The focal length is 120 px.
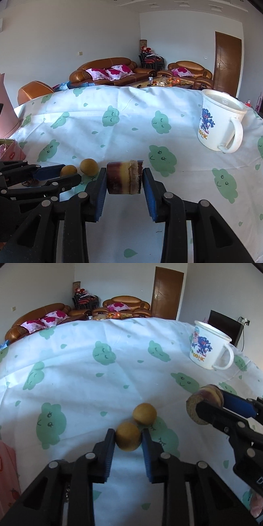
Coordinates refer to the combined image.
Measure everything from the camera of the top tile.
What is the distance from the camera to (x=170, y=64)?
3.304 metres

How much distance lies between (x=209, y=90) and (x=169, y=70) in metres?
3.369

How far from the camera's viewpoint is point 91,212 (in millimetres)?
58

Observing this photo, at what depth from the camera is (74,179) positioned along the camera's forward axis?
0.138m

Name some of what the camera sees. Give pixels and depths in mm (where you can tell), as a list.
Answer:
- white printed mug (221,125): 170 mm
- reddish fruit (2,151)
- worktop stand brown sofas (106,68)

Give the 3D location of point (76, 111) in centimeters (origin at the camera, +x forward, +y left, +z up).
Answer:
(31.9, 15.2, 5.7)

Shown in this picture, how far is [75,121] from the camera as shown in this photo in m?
0.294

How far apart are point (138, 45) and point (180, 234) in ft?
15.776

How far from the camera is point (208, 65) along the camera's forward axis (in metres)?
2.869

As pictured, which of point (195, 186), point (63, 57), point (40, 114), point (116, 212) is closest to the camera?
point (116, 212)

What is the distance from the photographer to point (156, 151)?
0.671 feet

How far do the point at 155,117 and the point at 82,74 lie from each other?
95.60 inches

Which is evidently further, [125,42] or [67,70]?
[125,42]

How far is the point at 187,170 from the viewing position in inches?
6.69

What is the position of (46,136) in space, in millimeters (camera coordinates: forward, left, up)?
(254, 207, -9)

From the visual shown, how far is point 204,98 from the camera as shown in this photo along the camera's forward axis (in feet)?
0.622

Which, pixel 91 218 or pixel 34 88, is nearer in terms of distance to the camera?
pixel 91 218

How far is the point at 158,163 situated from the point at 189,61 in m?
3.952
